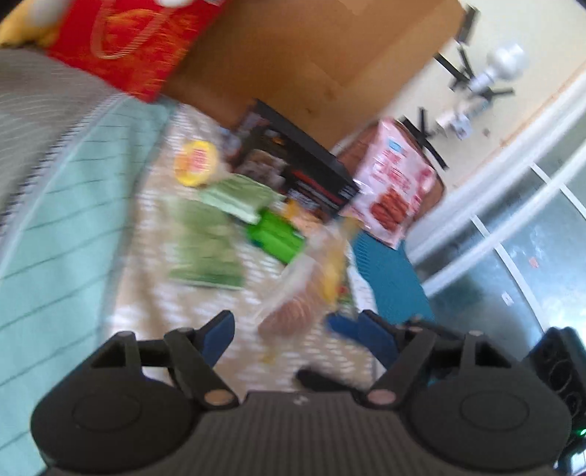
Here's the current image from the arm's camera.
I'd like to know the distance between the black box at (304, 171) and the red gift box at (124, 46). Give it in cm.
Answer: 32.3 cm
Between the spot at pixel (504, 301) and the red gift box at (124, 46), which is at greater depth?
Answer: the spot at pixel (504, 301)
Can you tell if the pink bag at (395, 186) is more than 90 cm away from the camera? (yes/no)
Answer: no
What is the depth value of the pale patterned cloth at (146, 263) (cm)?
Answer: 17.4 cm
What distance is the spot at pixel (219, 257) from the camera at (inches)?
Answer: 8.1 in
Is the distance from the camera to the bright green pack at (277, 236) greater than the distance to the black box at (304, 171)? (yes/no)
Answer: no
